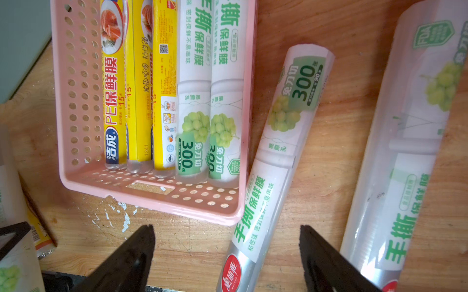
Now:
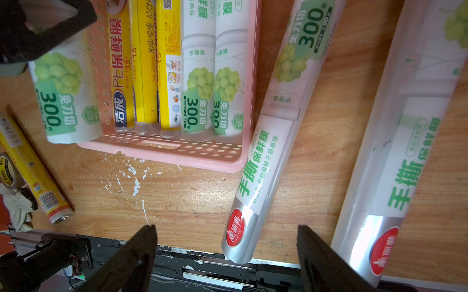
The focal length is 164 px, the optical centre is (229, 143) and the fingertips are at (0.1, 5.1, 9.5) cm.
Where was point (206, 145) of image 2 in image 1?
[201, 186]
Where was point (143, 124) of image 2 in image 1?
[136, 163]
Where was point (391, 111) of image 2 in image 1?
[383, 164]
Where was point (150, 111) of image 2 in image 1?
[143, 149]
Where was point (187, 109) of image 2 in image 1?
[181, 151]
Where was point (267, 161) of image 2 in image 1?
[263, 207]
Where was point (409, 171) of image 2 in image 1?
[403, 225]
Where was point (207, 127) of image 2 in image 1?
[202, 169]
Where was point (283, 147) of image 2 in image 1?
[279, 194]
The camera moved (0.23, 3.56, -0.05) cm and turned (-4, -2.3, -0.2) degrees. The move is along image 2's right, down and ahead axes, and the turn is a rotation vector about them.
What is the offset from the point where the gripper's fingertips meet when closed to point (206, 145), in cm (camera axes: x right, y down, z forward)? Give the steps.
Match in image 1: (201, 186)
Lens distortion: small, but non-square pixels can throw off triangulation
Depth by eye ~ 22.0 cm
Right of the camera = (x - centre x) * depth / focal length = (206 - 229) * 22.0 / 164 = -3.1 cm
Down from the camera = (y - centre y) * depth / focal length = (145 - 143) * 22.0 / 164 = 0.3 cm
From the fingertips = (right, down, depth) - fingertips = (-3.1, 0.3, 22.0) - (0.1, 5.1, 9.5) = (-3.2, -4.8, 12.5) cm
Would the fingertips close on that exact spot? no
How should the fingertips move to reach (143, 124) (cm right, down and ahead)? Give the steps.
Match in image 1: (136, 163)
Lens distortion: small, but non-square pixels can throw off triangulation
Depth by eye ~ 24.5 cm
Right of the camera ~ -12.8 cm
Down from the camera ~ -2.6 cm
From the fingertips = (right, down, depth) - fingertips = (-12.8, -2.6, 24.5) - (0.1, 5.1, 9.5) = (-12.9, -7.7, 15.0) cm
Would the fingertips close on that exact spot? no
